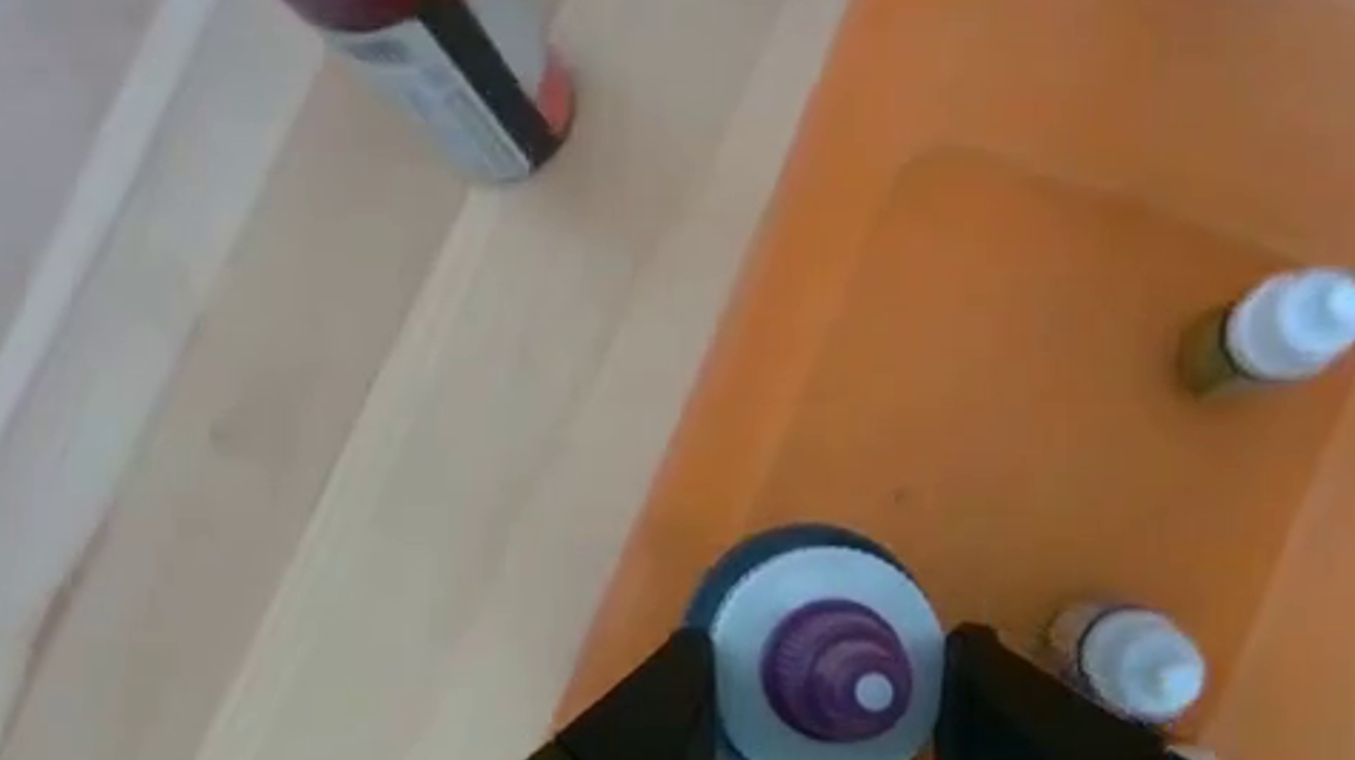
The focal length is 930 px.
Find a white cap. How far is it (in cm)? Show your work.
Position in the image: (1299, 321)
Edges: (1299, 272), (1299, 378)
Apparent size = 378 − 272 = 106 px
Actual size ≈ 1.9 cm
Distance = focal length × actual size / apparent size = 930 × 1.9 / 106 = 16.7 cm
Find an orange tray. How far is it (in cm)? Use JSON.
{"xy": [1084, 152], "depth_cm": 20.3}
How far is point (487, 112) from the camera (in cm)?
18.7
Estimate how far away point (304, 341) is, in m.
0.224
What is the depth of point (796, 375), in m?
0.209
